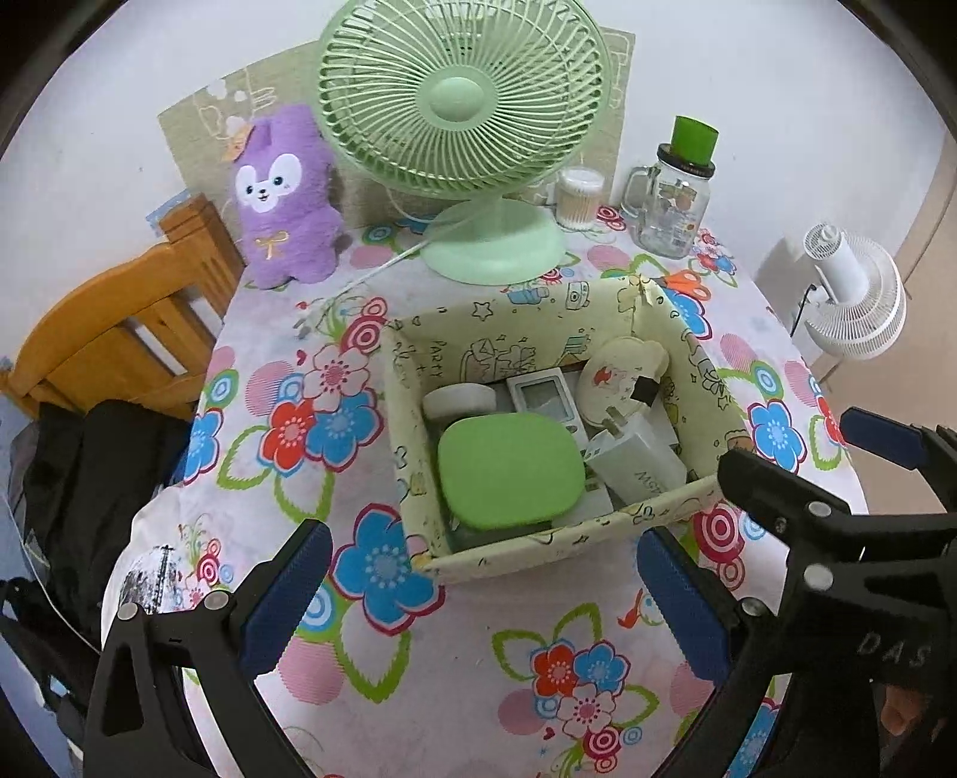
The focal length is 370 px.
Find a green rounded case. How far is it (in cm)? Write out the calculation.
Pixel: (509, 473)
Opposite edges: (439, 481), (582, 457)
Size in pixels = sqrt((582 - 439)^2 + (481 - 457)^2) = 145 px
Real size ≈ 9.2 cm
Depth = focal length * real size / size in pixels = 370 * 9.2 / 145 = 23.5 cm
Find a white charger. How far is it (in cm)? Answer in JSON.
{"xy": [637, 464], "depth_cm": 21.0}
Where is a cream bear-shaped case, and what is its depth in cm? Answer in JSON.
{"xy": [622, 374], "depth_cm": 24.2}
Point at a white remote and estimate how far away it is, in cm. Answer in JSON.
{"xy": [545, 398], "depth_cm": 27.1}
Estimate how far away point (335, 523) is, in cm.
25.6
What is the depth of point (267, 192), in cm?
29.2
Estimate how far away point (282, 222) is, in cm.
31.8
